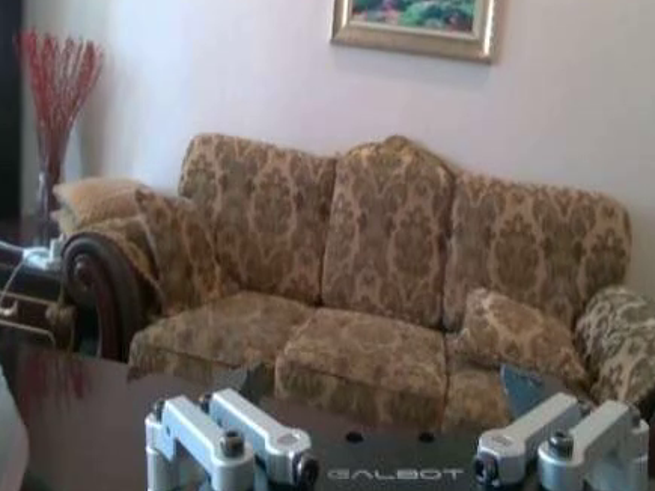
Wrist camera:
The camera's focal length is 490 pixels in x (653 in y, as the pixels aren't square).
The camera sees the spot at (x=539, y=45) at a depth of 2.24m.
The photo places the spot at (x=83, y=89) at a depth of 2.68m.
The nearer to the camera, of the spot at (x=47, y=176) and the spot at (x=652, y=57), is the spot at (x=652, y=57).
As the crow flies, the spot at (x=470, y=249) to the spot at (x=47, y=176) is 2.18m.
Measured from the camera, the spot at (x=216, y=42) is 2.58m away.
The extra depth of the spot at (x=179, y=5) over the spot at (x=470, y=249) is 0.52m.
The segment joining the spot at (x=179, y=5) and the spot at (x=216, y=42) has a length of 0.26m.
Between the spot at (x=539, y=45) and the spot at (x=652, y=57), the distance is 0.51m.
